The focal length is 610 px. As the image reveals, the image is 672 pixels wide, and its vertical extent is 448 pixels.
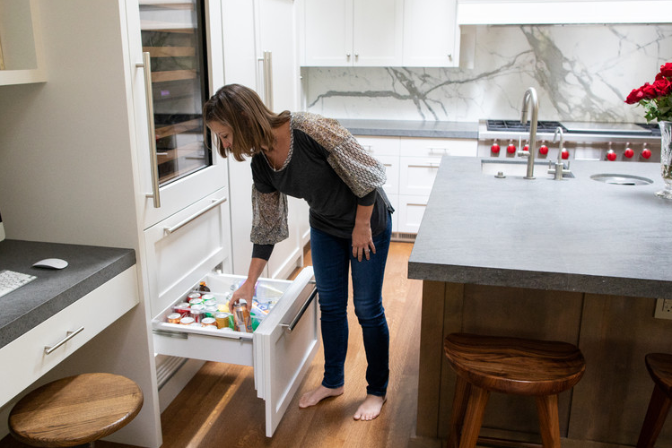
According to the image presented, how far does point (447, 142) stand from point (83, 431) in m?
3.09

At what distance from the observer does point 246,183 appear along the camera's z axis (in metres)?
2.94

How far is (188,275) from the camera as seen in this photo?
2.40m

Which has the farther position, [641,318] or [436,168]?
[436,168]

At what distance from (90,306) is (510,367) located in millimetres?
1205

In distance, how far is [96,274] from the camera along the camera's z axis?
1811 millimetres

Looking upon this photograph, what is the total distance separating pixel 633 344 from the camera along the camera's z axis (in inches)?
73.3

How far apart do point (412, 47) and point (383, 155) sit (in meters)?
0.77

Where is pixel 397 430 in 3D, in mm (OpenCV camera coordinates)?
(228, 775, 2302)

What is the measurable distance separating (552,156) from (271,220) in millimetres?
2396

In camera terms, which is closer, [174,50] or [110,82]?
[110,82]

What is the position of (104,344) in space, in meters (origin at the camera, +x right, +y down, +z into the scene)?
(-0.81, 0.42, 2.13)

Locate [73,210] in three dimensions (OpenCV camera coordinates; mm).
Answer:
(-870, -46, 2008)

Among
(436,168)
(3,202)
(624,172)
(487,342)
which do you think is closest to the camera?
(487,342)

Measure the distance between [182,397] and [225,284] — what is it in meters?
0.49

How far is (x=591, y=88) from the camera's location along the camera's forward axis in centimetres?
426

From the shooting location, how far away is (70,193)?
2.00 metres

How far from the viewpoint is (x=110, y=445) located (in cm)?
221

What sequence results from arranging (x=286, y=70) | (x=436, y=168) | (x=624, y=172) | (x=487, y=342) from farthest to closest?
(x=436, y=168) > (x=286, y=70) > (x=624, y=172) > (x=487, y=342)

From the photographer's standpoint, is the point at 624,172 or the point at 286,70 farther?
the point at 286,70

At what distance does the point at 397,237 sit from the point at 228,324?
2.49m

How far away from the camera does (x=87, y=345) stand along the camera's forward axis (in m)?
2.14

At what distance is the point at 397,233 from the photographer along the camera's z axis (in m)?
4.49
